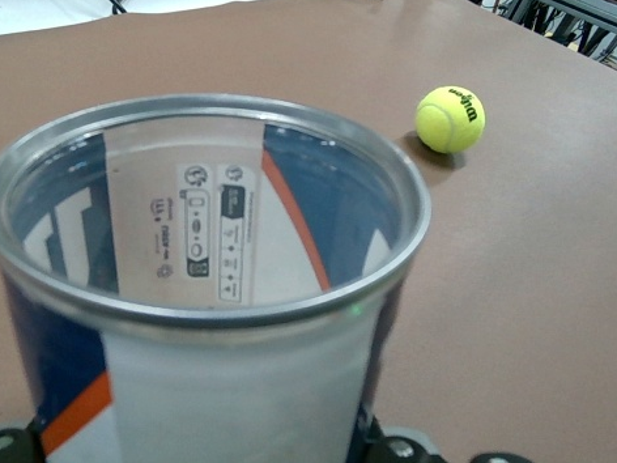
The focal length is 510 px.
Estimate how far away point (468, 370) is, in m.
0.33
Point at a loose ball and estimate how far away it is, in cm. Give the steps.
Position in the image: (449, 119)
Edges: (415, 119), (485, 119)
Span in pixels = 485 − 415 = 70 px
Physical span ≈ 6.7 cm
Depth = focal length × physical span ÷ span in pixels = 510 × 6.7 ÷ 70 = 48.8 cm
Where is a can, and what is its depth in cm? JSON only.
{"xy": [216, 396], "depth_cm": 8.6}
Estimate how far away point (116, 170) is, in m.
0.15
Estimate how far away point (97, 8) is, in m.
0.63
